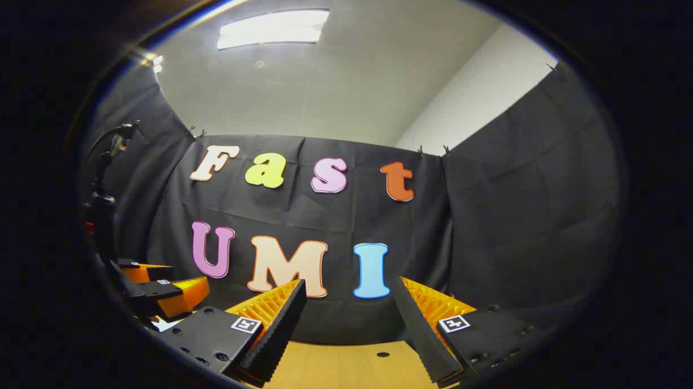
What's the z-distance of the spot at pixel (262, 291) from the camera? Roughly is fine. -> 0.63 m
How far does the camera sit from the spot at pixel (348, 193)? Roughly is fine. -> 0.96 m
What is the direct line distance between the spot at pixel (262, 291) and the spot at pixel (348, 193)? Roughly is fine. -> 0.71 m
